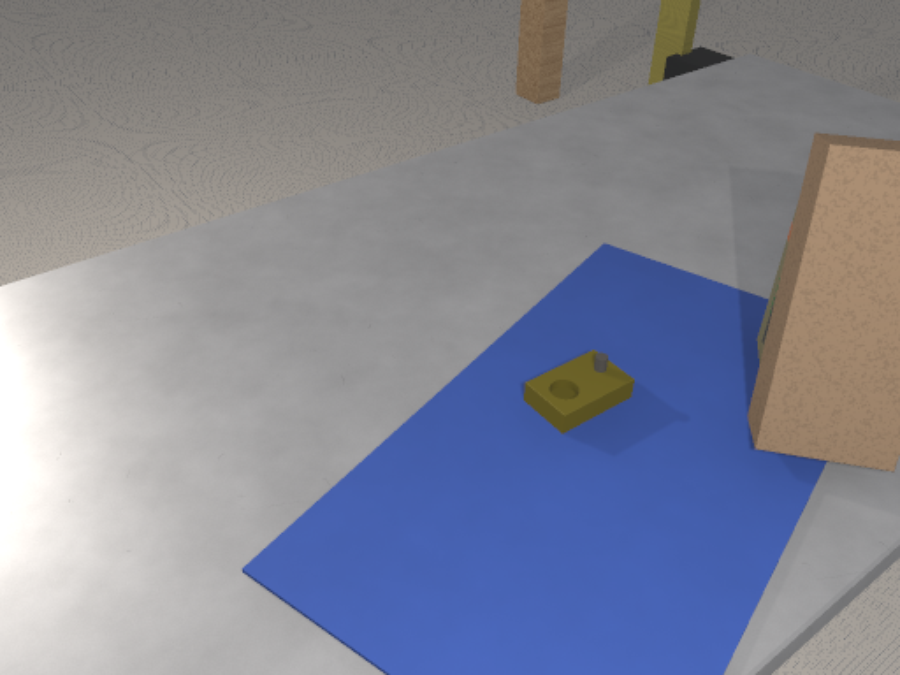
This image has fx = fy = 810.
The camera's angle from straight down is 52°.
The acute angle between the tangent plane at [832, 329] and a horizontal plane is 75°.
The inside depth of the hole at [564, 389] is 0.3 inches.
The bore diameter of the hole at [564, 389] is 0.8 inches.
